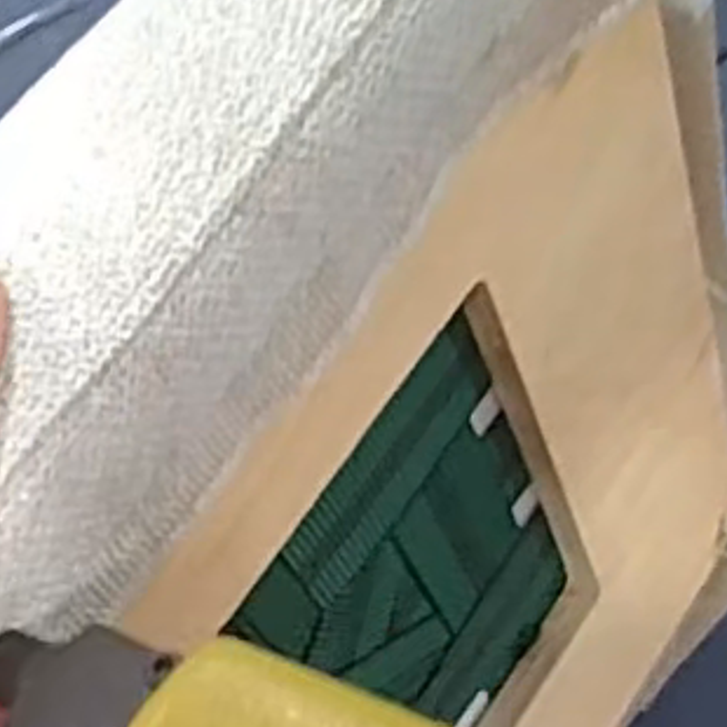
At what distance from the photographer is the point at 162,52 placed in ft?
1.048

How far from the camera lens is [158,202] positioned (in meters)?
0.300

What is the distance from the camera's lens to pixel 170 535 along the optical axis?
0.324 m

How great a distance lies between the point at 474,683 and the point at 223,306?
27.4cm

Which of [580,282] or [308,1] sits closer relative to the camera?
[308,1]

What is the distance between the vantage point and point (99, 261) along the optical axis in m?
0.295

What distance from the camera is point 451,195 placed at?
370 mm

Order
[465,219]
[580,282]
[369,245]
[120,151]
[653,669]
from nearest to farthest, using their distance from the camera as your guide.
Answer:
1. [120,151]
2. [369,245]
3. [465,219]
4. [580,282]
5. [653,669]

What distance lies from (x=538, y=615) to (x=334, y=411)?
22.2cm

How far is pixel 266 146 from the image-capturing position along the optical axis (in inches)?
12.04

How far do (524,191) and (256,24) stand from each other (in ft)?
0.358

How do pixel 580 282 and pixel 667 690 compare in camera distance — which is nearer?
pixel 580 282

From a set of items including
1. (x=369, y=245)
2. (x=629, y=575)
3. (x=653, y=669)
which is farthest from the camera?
(x=653, y=669)

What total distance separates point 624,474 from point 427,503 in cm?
11.5

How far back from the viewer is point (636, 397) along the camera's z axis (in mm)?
517

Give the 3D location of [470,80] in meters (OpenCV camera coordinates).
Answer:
(0.027, -0.070, 0.355)

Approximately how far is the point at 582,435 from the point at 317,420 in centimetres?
15.7

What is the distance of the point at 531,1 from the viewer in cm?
35.7

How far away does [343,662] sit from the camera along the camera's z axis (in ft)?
1.477

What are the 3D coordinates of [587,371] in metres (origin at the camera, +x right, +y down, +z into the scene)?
(0.075, 0.003, 0.476)

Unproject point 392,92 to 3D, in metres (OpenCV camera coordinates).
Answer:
(0.007, -0.062, 0.327)

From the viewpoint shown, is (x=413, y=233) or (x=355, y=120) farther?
(x=413, y=233)

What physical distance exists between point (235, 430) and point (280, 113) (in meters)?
0.074
